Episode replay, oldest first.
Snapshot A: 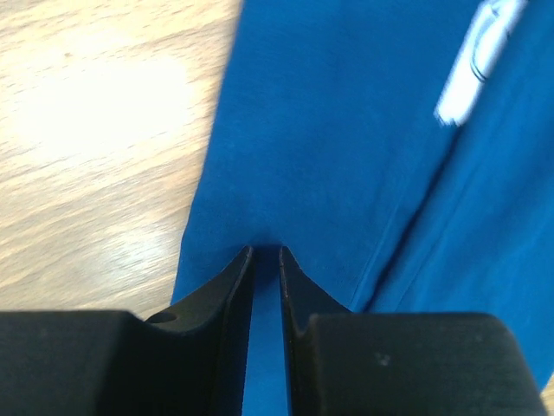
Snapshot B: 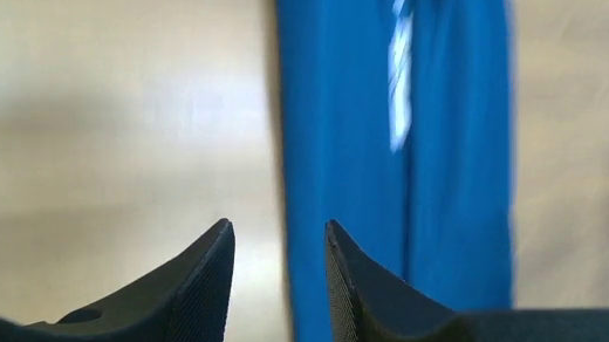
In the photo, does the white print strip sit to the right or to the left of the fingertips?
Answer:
right
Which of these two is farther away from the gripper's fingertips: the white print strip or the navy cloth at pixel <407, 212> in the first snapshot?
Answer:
white print strip
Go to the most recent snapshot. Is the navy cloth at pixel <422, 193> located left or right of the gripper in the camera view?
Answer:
right
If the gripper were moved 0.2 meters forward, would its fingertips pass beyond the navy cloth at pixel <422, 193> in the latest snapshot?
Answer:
Yes.
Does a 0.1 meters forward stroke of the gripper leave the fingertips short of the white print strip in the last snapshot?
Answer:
Yes.
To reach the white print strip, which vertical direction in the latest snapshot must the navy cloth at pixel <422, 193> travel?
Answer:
up
